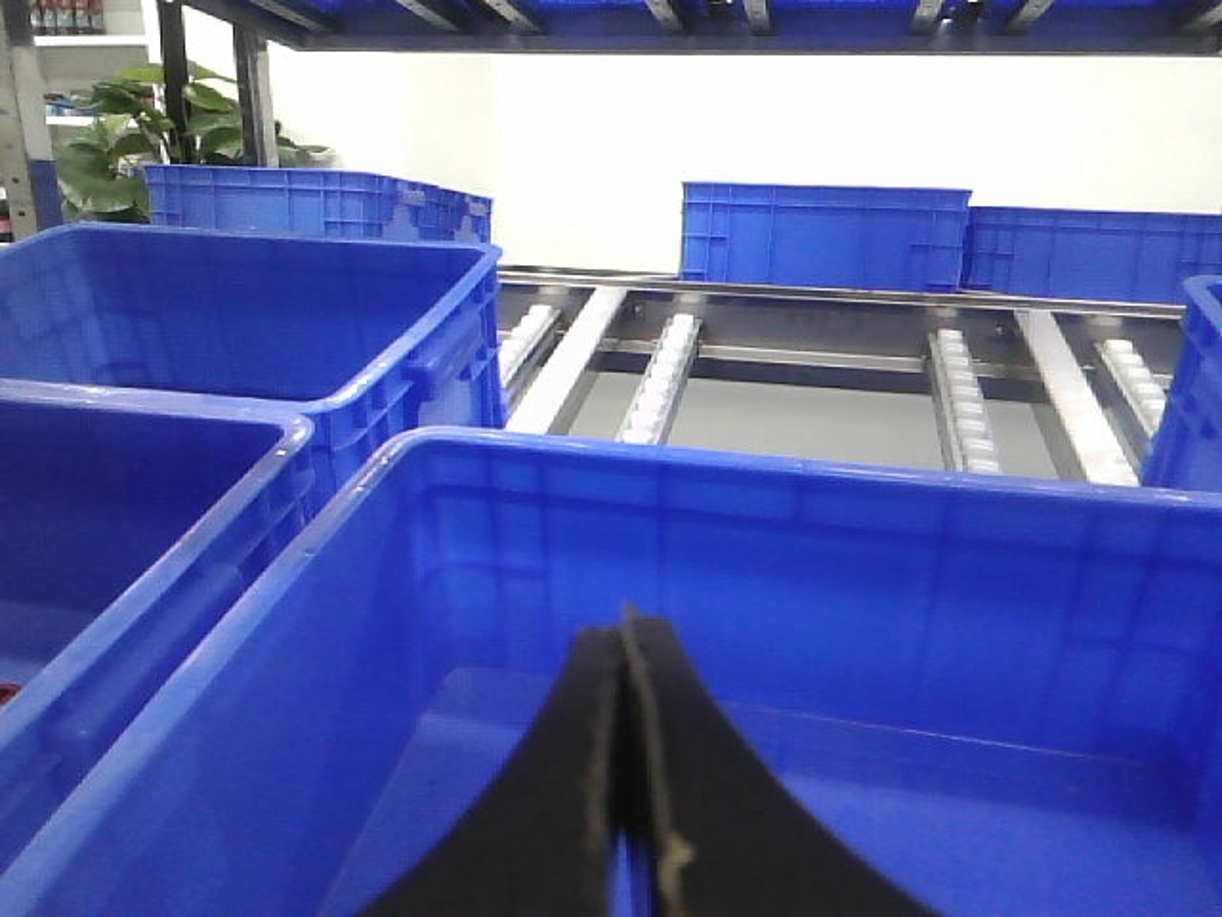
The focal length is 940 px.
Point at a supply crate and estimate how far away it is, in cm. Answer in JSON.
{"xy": [749, 234], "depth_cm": 147.0}
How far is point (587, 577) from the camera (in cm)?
51.5
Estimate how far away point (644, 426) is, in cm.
85.1
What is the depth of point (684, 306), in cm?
113.1
